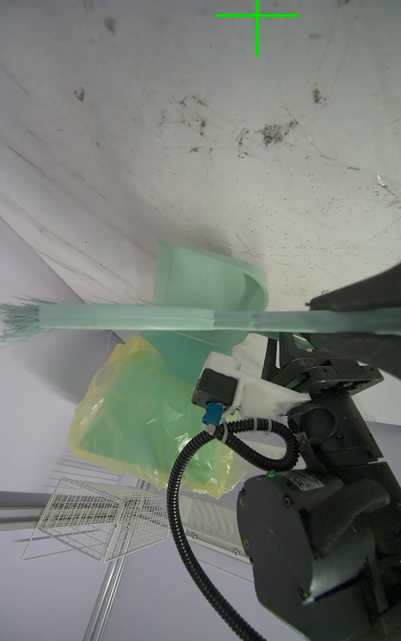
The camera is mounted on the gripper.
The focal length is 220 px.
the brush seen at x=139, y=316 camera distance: 0.094 m
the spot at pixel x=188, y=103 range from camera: 0.195 m
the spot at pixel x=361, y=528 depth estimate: 0.135 m
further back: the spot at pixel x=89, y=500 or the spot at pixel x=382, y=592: The spot at pixel x=89, y=500
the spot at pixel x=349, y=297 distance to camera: 0.071 m
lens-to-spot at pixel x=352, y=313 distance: 0.076 m
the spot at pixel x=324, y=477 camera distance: 0.160 m
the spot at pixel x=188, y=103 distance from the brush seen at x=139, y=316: 0.214 m
